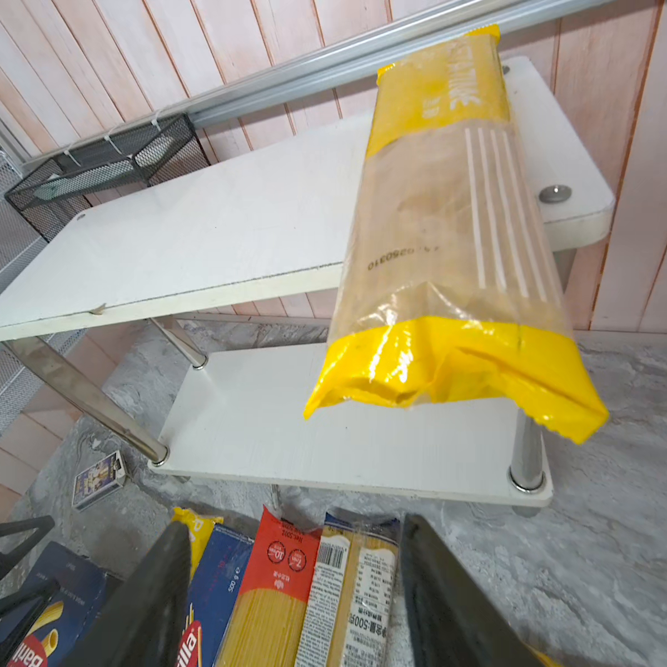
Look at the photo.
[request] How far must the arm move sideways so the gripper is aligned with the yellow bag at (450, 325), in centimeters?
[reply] 5.1 cm to the right
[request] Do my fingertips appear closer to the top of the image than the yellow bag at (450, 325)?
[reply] no
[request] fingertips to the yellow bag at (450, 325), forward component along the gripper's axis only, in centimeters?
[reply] 4.0 cm
